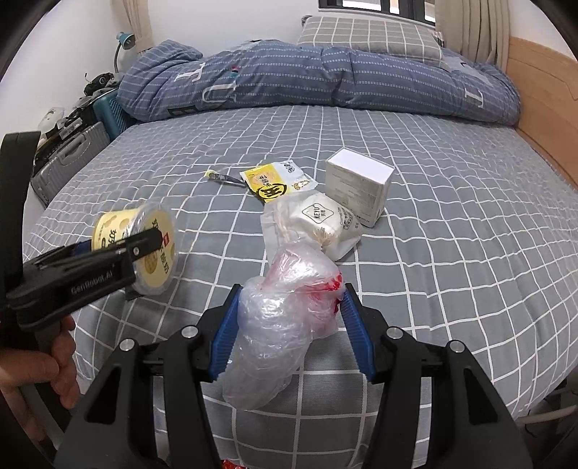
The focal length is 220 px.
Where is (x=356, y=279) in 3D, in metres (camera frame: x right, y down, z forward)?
(0.061, 0.043, 0.211)

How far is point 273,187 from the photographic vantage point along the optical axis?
1.014ft

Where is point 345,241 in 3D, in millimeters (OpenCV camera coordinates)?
(51, 6, 218)

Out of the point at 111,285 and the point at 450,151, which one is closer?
the point at 111,285

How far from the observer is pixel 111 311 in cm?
18.6

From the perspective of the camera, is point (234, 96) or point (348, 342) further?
point (234, 96)

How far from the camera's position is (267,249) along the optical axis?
22.8 cm

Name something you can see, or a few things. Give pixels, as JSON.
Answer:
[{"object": "lamp", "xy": [125, 43]}]

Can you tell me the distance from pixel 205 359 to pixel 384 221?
0.833 ft

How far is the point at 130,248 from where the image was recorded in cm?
12.2

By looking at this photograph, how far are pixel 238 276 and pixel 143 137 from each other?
2.630 feet

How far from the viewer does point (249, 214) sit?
0.288m

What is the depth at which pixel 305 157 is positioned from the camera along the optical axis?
391 mm

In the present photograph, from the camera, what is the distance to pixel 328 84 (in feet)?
1.943

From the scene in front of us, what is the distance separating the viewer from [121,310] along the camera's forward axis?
18.9 cm

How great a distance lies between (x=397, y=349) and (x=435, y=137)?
628 millimetres

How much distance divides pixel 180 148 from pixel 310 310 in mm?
574

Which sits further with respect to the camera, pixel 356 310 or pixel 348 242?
pixel 348 242
